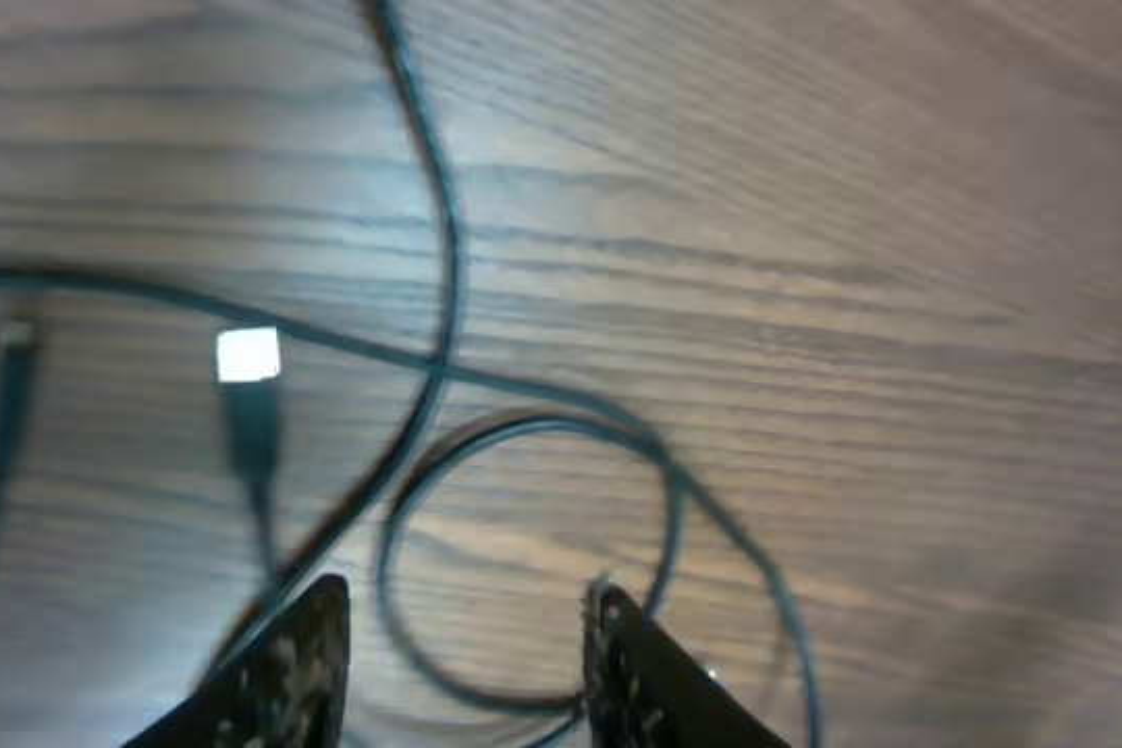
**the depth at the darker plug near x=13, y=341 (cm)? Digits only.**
16.7

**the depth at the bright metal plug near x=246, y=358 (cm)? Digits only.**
18.4

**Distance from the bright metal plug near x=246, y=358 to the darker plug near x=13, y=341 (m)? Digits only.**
0.055

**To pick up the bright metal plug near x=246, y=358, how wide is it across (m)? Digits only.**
0.016

